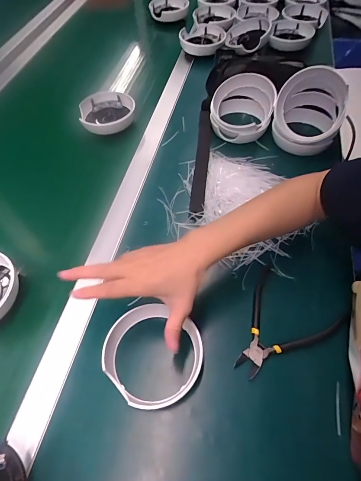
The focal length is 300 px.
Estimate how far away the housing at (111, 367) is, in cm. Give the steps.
Opposite edges: (154, 303), (154, 410)
Real span ~ 13.1 cm
Apparent span = 410 - 303 = 107 px
Distance from the camera = focal length * real span / apparent span = 300 * 13.1 / 107 = 36.7 cm
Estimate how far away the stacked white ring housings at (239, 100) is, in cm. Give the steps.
Opposite edges: (243, 73), (243, 143)
Real span ~ 13.9 cm
Apparent span = 143 - 73 = 70 px
Distance from the camera = focal length * real span / apparent span = 300 * 13.9 / 70 = 59.6 cm
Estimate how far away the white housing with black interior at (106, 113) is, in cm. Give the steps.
Opposite edges: (78, 106), (135, 106)
Real span ~ 12.0 cm
Apparent span = 135 - 78 = 57 px
Distance from the camera = focal length * real span / apparent span = 300 * 12.0 / 57 = 63.2 cm
